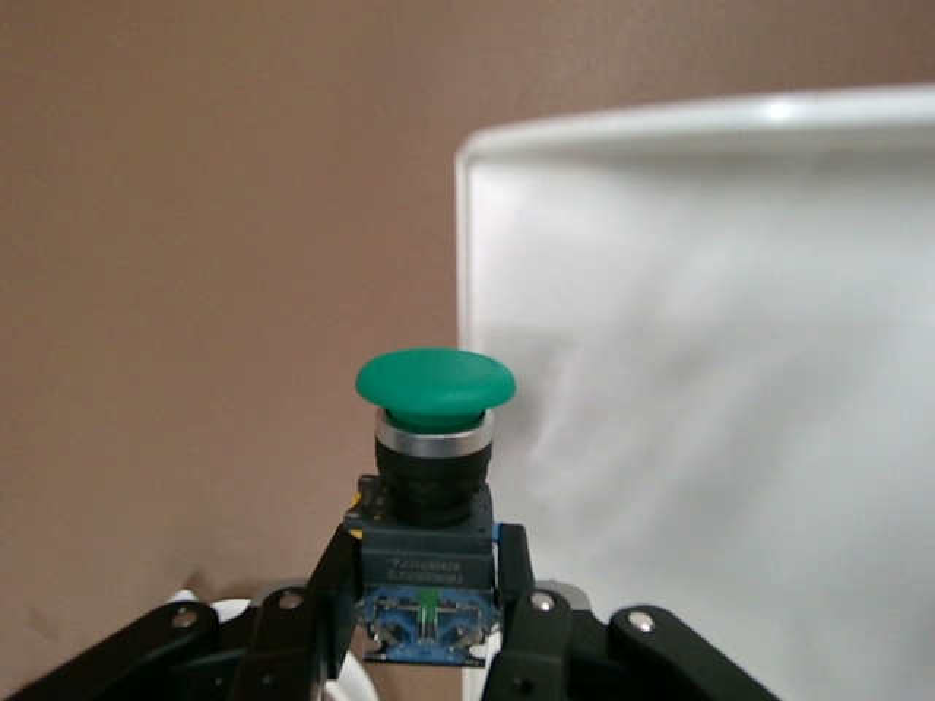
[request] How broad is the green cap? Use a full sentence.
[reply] The green cap is approximately 3.9 centimeters in width.
